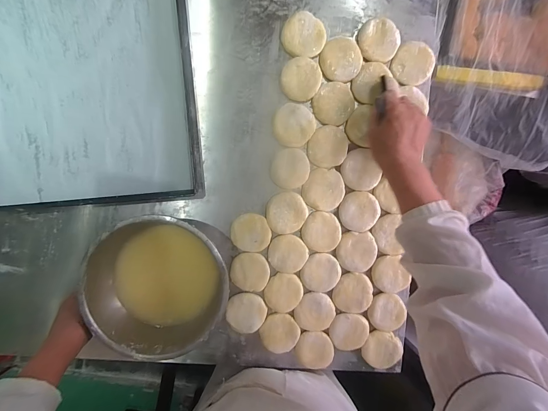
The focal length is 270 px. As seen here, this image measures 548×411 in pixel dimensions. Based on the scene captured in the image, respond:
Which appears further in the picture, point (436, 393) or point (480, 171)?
point (480, 171)

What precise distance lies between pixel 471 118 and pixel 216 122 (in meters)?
0.57

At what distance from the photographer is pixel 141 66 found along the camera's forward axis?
1.755 feet

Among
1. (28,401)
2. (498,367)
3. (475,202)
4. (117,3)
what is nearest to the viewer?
(498,367)

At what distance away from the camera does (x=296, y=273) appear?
0.57 meters

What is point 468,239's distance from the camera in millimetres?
342

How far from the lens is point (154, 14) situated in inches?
21.16

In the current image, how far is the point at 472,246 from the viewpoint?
1.106ft

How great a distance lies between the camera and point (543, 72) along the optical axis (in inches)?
23.67

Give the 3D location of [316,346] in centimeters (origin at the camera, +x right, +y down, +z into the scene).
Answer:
(8.9, 29.9, 58.1)

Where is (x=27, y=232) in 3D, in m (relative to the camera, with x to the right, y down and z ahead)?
(-0.499, 0.056, 0.551)

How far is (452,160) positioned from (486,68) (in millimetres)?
224

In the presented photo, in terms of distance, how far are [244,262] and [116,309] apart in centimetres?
24.2

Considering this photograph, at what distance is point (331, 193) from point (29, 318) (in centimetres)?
70.4

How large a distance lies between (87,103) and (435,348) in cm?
68.8

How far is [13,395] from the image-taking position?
0.36 meters

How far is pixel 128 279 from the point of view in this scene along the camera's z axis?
1.640 feet

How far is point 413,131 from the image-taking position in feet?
1.31

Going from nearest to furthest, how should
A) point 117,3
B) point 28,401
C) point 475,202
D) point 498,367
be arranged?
point 498,367, point 28,401, point 117,3, point 475,202

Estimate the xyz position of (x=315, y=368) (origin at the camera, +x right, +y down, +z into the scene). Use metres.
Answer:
(0.090, 0.354, 0.595)

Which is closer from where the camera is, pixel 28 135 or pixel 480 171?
pixel 28 135

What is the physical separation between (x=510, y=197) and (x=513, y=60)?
736 mm

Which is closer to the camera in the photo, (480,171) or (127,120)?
(127,120)
